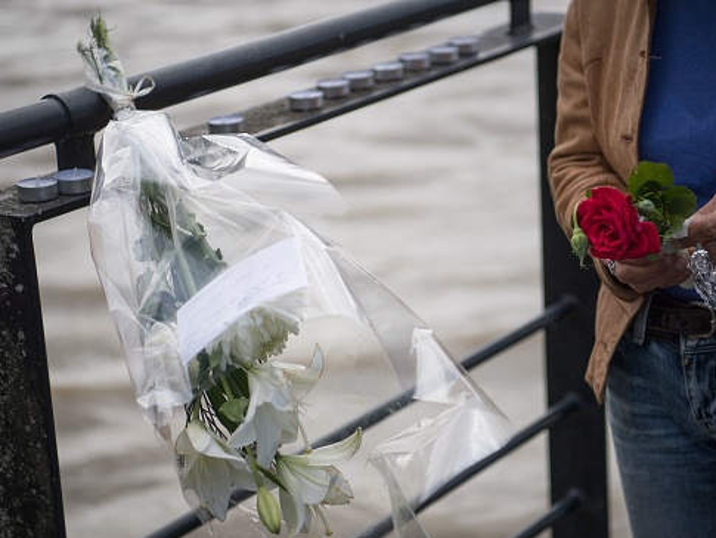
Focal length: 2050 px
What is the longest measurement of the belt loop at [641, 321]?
about 0.06 m
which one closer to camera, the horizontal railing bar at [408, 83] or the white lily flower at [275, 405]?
the white lily flower
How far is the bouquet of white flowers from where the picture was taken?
about 1.95 m
